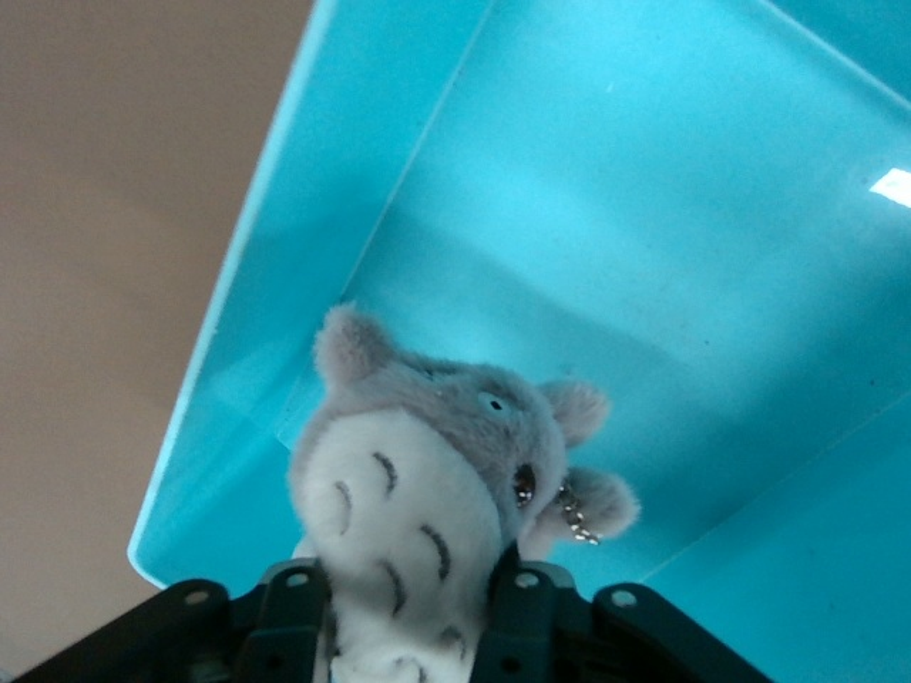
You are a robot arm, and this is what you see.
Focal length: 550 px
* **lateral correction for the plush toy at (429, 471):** right 0.4 cm
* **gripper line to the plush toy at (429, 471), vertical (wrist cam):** up 3.9 cm
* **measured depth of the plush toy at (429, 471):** 12.1 cm
